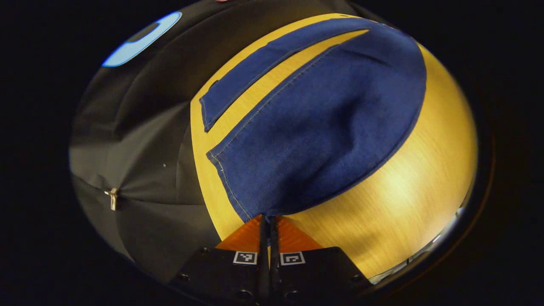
Operator: Need to know the nearer one: the point at (355,180) or the point at (177,113).
Robot: point at (355,180)
Operator: i need the depth for the point at (366,69)
(in cm) Number only.
Robot: 12
Operator: Not the pixel distance, the real one: how far is the point at (366,69) from the point at (291,73)? (in cm) Number only.
Robot: 12
Operator: In this photo, does the point at (364,207) lie less than 20 centimetres from the point the shot was taken from? Yes or no?
Robot: yes
Operator: Tell me the distance from the viewpoint to the point at (286,80). (in cm) Number only.
Robot: 19
